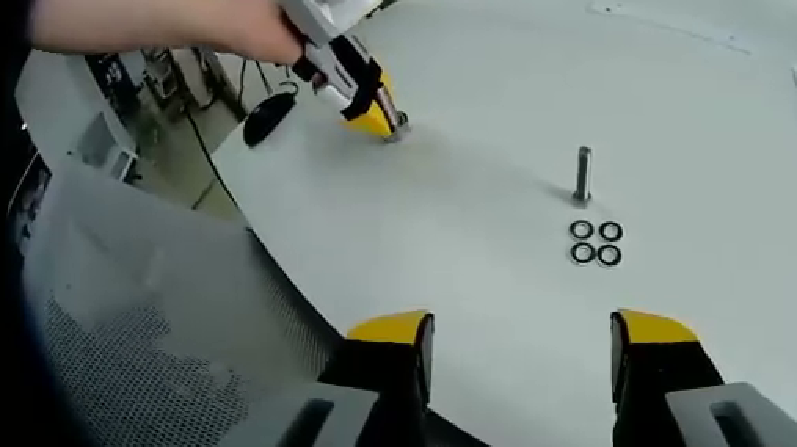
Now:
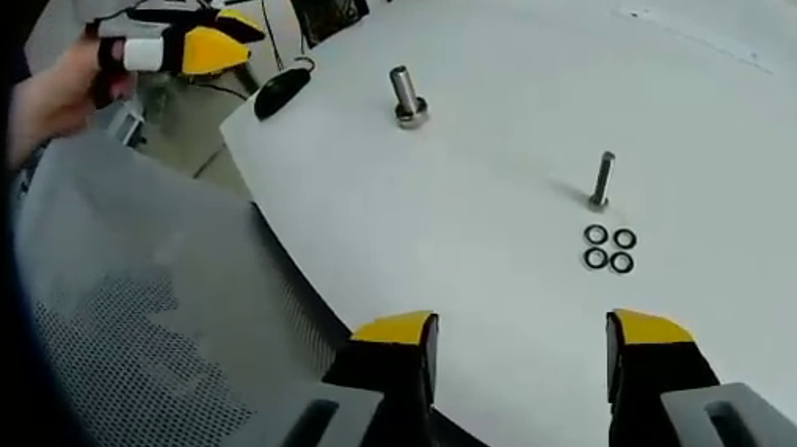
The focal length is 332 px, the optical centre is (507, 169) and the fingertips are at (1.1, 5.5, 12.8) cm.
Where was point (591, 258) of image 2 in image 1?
[577, 253]
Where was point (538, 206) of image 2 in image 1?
[523, 207]
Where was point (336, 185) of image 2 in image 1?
[326, 204]
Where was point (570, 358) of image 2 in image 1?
[562, 350]
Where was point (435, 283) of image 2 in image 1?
[427, 288]
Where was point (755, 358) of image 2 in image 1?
[752, 340]
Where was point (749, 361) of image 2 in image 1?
[746, 344]
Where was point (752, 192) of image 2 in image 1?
[738, 174]
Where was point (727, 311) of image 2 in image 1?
[720, 295]
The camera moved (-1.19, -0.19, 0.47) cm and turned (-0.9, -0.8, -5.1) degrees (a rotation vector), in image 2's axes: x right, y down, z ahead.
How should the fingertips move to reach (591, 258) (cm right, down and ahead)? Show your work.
In image 1: (577, 253)
Lens distortion: too large to triangulate
Depth by eye ≈ 24.1 cm
Right of the camera ≈ 6.4 cm
Down from the camera ≈ 6.8 cm
Offset = (right, down, depth) − fingertips = (6.4, 6.8, 24.1) − (1.1, 5.5, 12.8) = (5.3, 1.3, 11.3) cm
If I closed now, would that point be between the fingertips? no
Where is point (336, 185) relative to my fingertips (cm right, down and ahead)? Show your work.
In image 1: (326, 204)
Lens distortion: too large to triangulate
Depth by eye ≈ 30.7 cm
Right of the camera ≈ -17.5 cm
Down from the camera ≈ 1.7 cm
Offset = (right, down, depth) − fingertips = (-17.5, 1.7, 30.7) − (1.1, 5.5, 12.8) = (-18.6, -3.8, 17.9) cm
If I closed now, would that point be between the fingertips? no
